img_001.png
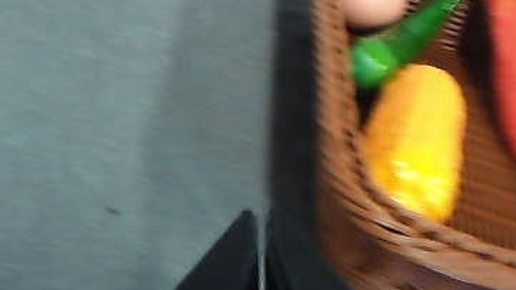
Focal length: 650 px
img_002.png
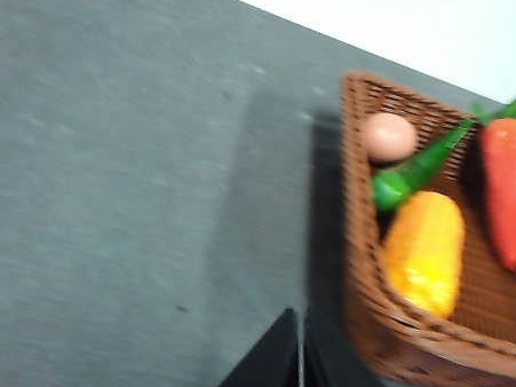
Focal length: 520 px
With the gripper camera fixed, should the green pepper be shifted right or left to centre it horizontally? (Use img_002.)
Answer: left
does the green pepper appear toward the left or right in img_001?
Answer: right
